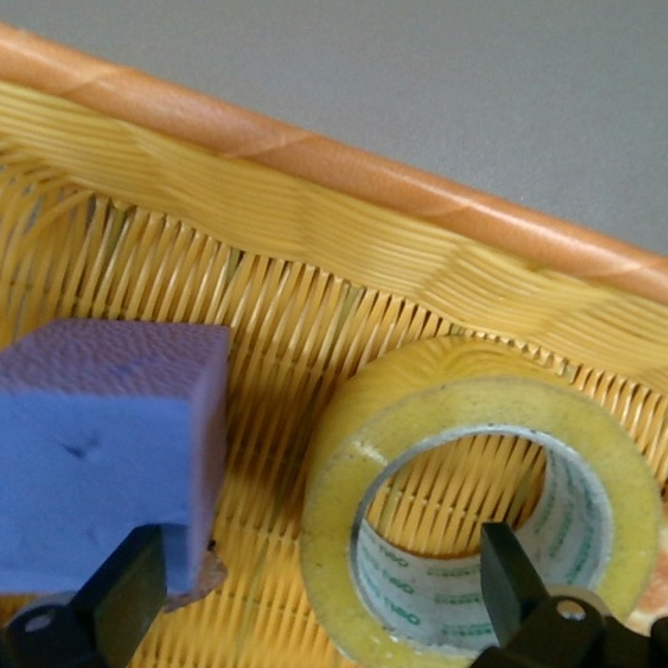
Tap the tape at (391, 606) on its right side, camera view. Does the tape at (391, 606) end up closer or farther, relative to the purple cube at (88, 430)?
Closer
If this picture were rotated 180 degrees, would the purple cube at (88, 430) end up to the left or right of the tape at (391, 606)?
Right
